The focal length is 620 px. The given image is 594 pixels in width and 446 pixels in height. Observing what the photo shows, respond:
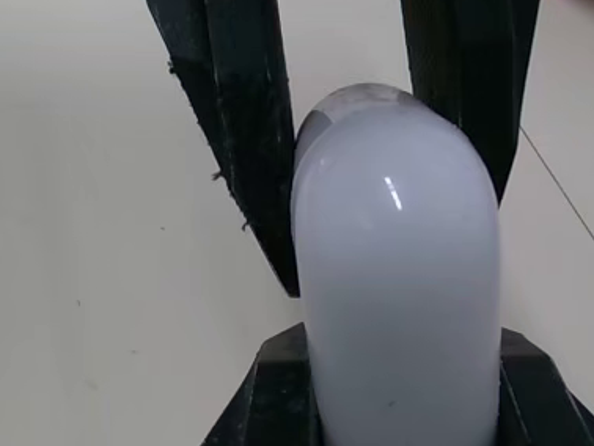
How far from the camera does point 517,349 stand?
0.07 metres

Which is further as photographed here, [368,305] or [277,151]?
[277,151]

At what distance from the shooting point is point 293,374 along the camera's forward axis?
7.2 centimetres

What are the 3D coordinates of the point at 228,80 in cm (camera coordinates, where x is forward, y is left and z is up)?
(8.0, 0.8, 1.8)

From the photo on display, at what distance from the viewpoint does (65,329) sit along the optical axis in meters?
0.23

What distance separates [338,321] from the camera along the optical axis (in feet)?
0.21

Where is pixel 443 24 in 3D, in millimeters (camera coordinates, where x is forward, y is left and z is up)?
(83, -20, 26)

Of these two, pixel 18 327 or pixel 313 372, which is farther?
pixel 18 327

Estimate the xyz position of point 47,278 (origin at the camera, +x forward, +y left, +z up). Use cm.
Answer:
(24.3, 9.6, -2.2)

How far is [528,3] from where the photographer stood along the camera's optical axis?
8.2cm

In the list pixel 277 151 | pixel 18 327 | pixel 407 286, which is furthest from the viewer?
pixel 18 327

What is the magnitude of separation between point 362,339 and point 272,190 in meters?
0.03

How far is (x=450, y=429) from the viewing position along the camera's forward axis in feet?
0.21

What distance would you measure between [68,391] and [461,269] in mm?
189

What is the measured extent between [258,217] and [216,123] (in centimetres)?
1.4

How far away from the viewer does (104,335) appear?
23.0cm

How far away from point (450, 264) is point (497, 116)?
0.03 metres

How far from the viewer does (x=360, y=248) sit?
6.2 centimetres

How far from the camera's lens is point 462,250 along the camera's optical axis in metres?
0.06

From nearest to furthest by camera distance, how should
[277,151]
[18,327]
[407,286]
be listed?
1. [407,286]
2. [277,151]
3. [18,327]
